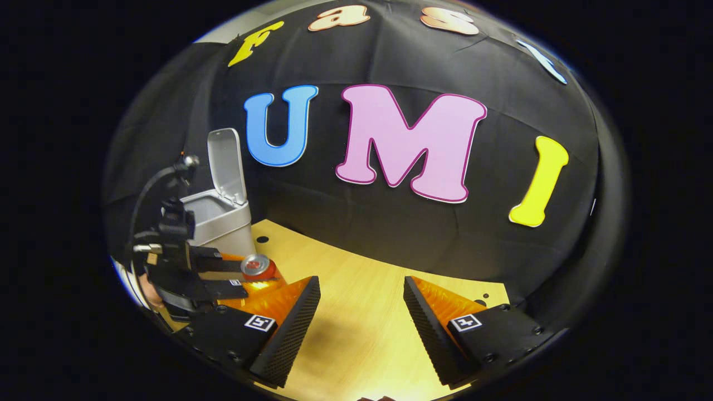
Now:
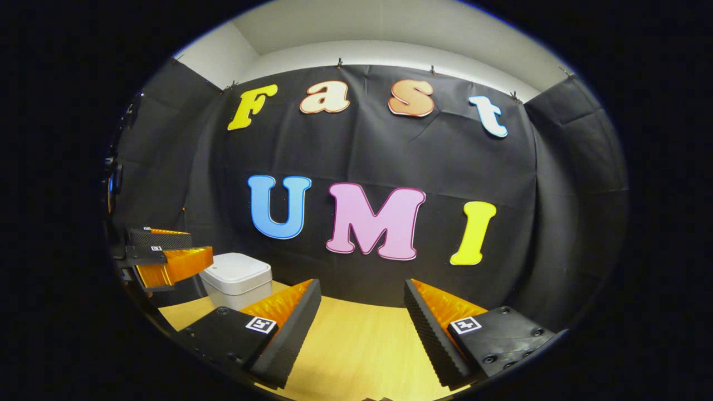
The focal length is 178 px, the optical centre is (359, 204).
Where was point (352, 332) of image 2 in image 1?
[359, 302]
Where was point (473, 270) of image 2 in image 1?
[529, 235]
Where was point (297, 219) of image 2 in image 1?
[299, 138]
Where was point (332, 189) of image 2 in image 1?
[346, 93]
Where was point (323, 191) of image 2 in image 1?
[334, 99]
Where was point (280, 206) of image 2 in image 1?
[278, 126]
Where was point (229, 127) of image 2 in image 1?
[230, 64]
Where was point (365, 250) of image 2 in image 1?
[392, 181]
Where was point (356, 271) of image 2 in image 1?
[378, 212]
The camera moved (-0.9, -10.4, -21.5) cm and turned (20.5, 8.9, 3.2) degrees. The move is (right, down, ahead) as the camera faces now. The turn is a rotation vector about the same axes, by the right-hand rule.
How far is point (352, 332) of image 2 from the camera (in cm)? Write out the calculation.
In image 1: (359, 302)
Lens distortion: too large to triangulate
Depth by eye ≈ 49.8 cm
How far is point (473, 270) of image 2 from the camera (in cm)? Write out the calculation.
In image 1: (529, 235)
Lens distortion: too large to triangulate
Depth by eye ≈ 55.6 cm
